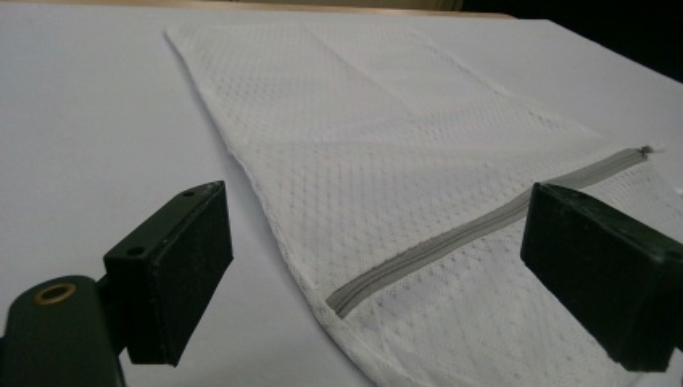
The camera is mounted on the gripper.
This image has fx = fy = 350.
Which of the spot at pixel column 366, row 278 and the bag at column 387, row 136 is at the greater distance from the camera? Reply in plain English. -> the bag at column 387, row 136
Is the spot at pixel column 579, row 123 more in the foreground than the spot at pixel column 408, row 318? -> No
Estimate how far from the lens the spot at pixel column 260, row 187 is. Reply in plain English. -> I'd estimate 7.8 inches.
What distance is the spot at pixel column 530, row 303 from the camera at? Reply in plain English. -> It's 6.9 inches away.
How far from the camera would you say the spot at pixel column 26, row 166 is? Reply in plain English. -> The camera is 7.4 inches from the spot at pixel column 26, row 166.
Depth to the spot at pixel column 300, row 123, please. Reply in plain English. -> Maybe 10.0 inches.
